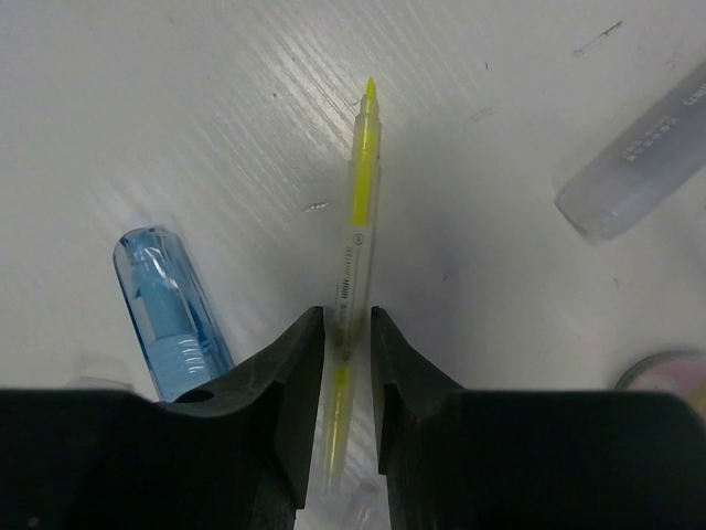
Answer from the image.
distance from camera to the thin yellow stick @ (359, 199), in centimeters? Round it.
14 centimeters, roughly.
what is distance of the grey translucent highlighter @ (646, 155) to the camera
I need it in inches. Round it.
That's 5 inches.
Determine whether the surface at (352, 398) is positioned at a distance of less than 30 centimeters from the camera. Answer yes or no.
Yes.
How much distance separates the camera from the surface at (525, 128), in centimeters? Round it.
Looks like 14 centimeters.
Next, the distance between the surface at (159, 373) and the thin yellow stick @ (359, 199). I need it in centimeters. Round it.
The distance is about 9 centimeters.
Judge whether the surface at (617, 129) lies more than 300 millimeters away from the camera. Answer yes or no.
No.
